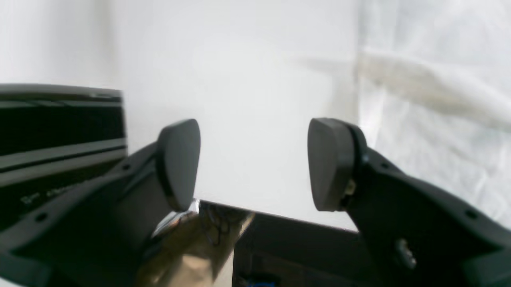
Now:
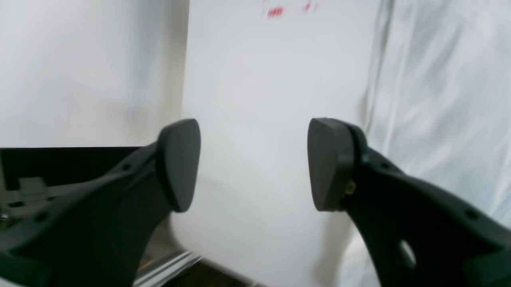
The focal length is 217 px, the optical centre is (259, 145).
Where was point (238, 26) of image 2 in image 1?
out of view
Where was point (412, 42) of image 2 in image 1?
out of view
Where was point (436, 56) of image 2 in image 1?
out of view
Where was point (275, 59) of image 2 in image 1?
out of view
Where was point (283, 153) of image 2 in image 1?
[265, 37]
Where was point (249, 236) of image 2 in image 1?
[233, 154]
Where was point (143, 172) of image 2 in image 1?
on the gripper
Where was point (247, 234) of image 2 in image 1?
[230, 153]
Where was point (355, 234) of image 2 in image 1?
[365, 120]
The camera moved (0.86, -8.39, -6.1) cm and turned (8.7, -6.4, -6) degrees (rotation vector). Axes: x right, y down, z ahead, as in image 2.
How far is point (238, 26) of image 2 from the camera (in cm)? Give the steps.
Match in image 1: out of view, so can't triangulate
Depth by eye ≈ 33.1 cm
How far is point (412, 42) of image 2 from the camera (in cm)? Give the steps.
Match in image 1: out of view, so can't triangulate
Depth by eye ≈ 22.5 cm
